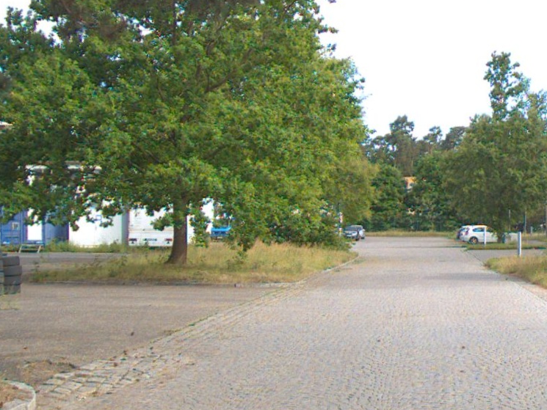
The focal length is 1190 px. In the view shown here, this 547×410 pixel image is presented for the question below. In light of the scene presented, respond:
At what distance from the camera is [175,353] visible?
47.9 ft

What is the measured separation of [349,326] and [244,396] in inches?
288

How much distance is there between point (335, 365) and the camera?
13.1 meters

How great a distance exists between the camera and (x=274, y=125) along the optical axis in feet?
104

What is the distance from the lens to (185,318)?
1938 cm

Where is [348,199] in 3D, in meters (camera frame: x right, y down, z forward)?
(3.83, -0.29, 60.97)

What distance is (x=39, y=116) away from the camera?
98.1 ft

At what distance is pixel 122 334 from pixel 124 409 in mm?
6738

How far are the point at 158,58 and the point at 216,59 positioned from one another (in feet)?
22.6

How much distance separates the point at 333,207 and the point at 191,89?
2624cm

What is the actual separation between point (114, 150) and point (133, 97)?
157 cm

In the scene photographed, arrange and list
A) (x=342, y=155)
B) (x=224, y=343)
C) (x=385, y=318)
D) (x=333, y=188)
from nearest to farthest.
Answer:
(x=224, y=343), (x=385, y=318), (x=342, y=155), (x=333, y=188)

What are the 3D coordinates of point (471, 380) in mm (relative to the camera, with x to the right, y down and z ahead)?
(1935, 1650, 11530)

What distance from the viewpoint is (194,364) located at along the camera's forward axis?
13.6m

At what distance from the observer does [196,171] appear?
29516mm

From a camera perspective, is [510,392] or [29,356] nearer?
[510,392]

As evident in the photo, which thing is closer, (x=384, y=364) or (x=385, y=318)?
(x=384, y=364)

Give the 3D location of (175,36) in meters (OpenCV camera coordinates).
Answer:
(-2.69, -4.48, 33.86)

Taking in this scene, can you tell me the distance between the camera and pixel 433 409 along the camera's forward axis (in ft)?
31.9

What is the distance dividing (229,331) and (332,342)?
2.42 meters

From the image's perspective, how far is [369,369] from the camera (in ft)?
41.6

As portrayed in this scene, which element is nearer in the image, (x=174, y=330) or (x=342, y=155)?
(x=174, y=330)

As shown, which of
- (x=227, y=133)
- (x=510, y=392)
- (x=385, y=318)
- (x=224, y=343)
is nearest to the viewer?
(x=510, y=392)
